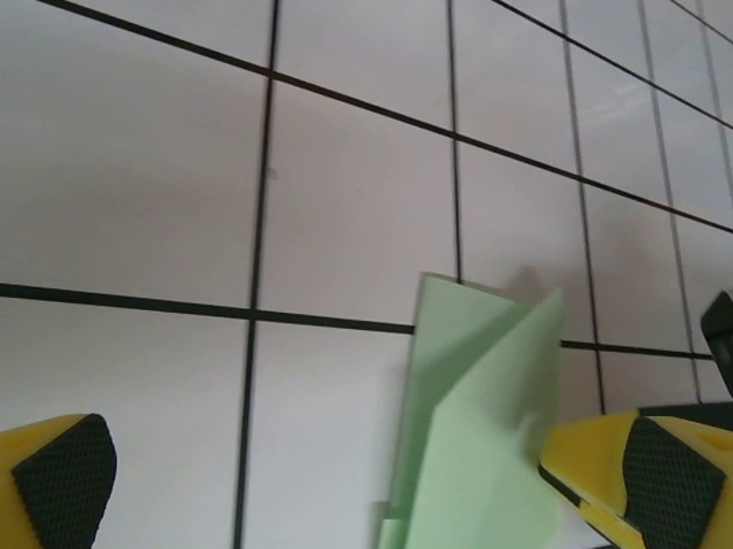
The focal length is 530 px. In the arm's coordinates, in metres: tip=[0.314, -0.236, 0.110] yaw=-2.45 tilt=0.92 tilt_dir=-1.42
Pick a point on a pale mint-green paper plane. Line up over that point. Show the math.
Pale mint-green paper plane: at (473, 505)
Where the gripper would land: (198, 423)
Gap right in the picture ≈ 0.113 m
Gap up in the picture ≈ -0.033 m
Picture right, in the arm's axes = (cos(yaw), sin(yaw)) = (cos(-2.45), sin(-2.45)) = (-0.770, -0.638)
Picture up, in the arm's axes = (-sin(yaw), cos(yaw)) = (0.638, -0.770)
Move = gap right × picture right + gap up × picture up = 0.113 × (-0.770, -0.638) + (-0.033) × (0.638, -0.770) = (-0.108, -0.047) m
Goal = tip + move = (0.314, -0.236) + (-0.108, -0.047) = (0.206, -0.283) m
Distance to move = √((-0.108)² + (-0.047)²) = 0.118 m
Lined up to begin with (within 0.02 m)? 0.118 ≥ 0.02, so no
